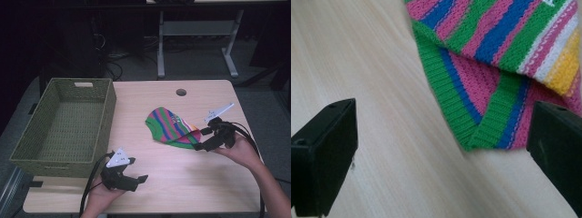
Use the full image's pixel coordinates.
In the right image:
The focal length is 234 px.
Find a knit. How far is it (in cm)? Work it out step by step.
Pixel: (508, 25)
Edge pixels: (421, 59), (578, 54)
Apparent size = sqrt((578 - 421)^2 + (59 - 54)^2) = 157 px
True size: about 11.2 cm
Depth = focal length * true size / apparent size = 234 * 11.2 / 157 = 16.7 cm
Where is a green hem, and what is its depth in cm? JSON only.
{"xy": [493, 121], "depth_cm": 16.3}
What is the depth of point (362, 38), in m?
0.22
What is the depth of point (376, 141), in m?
0.18
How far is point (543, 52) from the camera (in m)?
0.15
